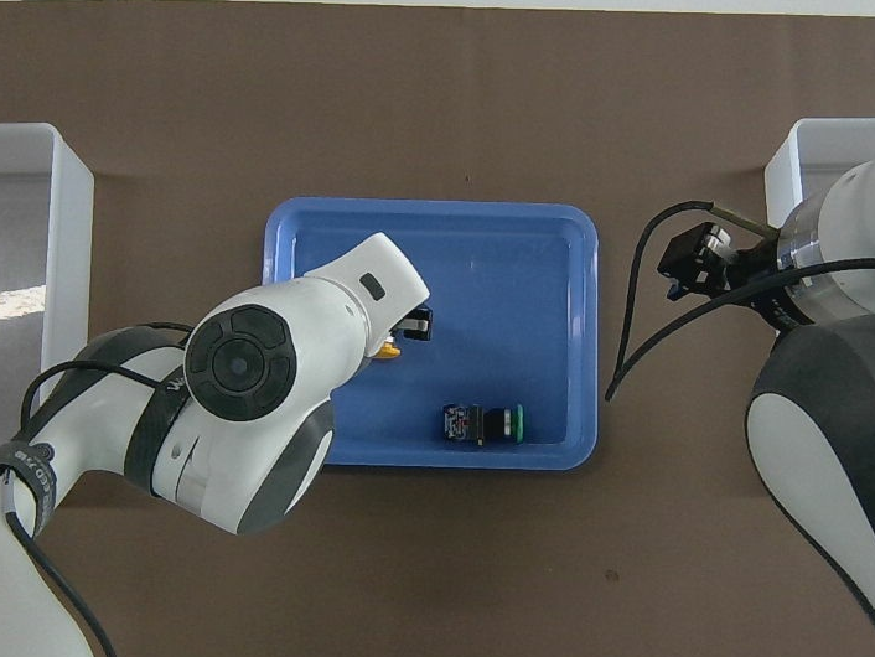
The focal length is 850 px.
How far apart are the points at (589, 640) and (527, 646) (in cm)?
6.2
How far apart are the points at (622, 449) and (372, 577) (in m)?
0.28
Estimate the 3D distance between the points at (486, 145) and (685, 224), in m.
0.23
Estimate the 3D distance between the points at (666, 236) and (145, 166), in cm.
55.4
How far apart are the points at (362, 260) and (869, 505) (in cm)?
41.1
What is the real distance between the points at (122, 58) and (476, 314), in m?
0.48
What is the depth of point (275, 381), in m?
0.52
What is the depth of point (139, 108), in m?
0.91
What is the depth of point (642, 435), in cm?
86.8
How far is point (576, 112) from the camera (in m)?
0.92
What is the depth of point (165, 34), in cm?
92.3
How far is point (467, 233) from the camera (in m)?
0.89
